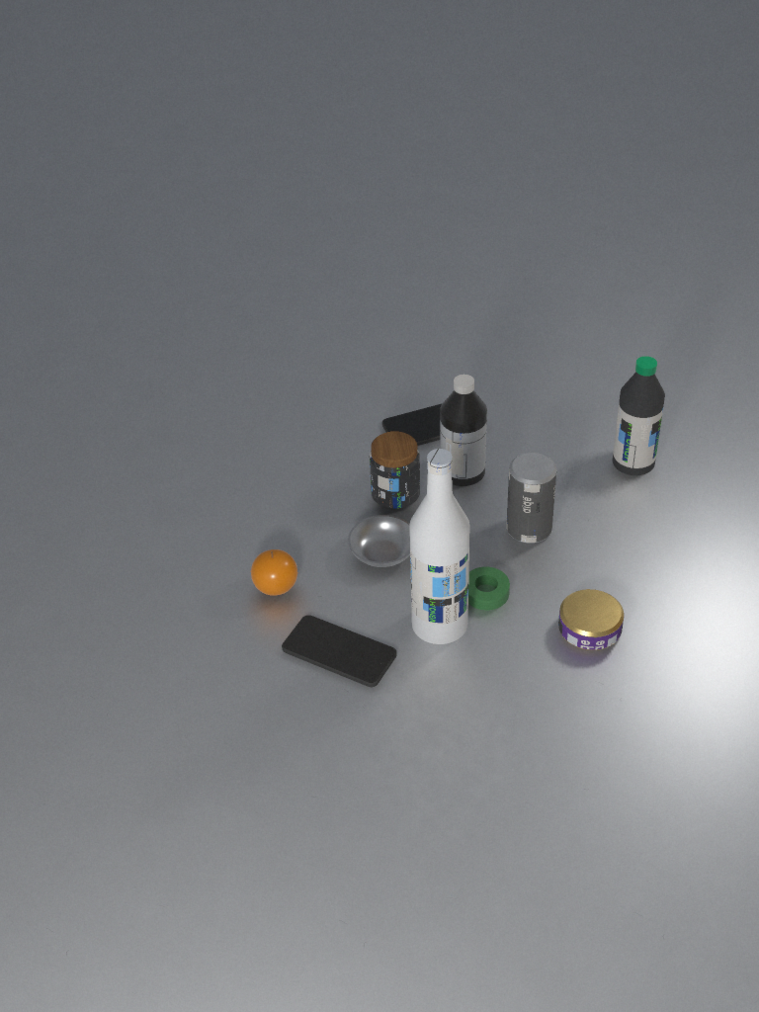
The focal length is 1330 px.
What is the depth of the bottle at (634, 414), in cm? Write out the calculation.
True size ≈ 6.4 cm
Opposite edges: (617, 413), (661, 418)
Apparent size = √((661 − 617)² + (418 − 413)²) = 44 px
Distance from the camera = focal length × true size / apparent size = 1330 × 6.4 / 44 = 193.5 cm
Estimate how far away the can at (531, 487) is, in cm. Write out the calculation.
True size ≈ 13.1 cm
Opposite edges: (528, 542), (534, 453)
Apparent size = √((534 − 528)² + (542 − 453)²) = 89 px
Distance from the camera = focal length × true size / apparent size = 1330 × 13.1 / 89 = 195.8 cm
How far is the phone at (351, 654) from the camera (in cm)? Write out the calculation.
True size ≈ 14.3 cm
Opposite edges: (292, 631), (387, 669)
Apparent size = √((387 − 292)² + (669 − 631)²) = 102 px
Distance from the camera = focal length × true size / apparent size = 1330 × 14.3 / 102 = 186.5 cm
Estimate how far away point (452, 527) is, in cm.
165.2
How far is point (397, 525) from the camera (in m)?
1.927
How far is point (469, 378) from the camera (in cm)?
191.9
